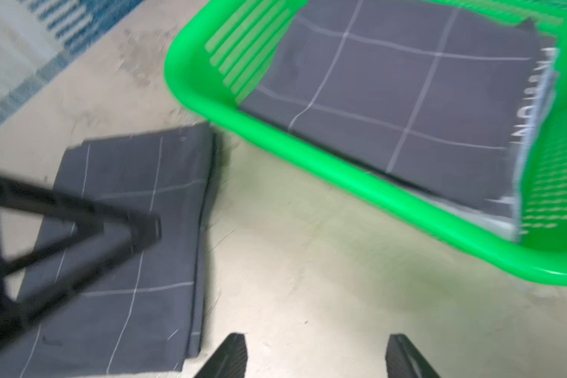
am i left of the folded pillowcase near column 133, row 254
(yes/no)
no
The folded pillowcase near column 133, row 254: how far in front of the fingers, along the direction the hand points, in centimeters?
4.8
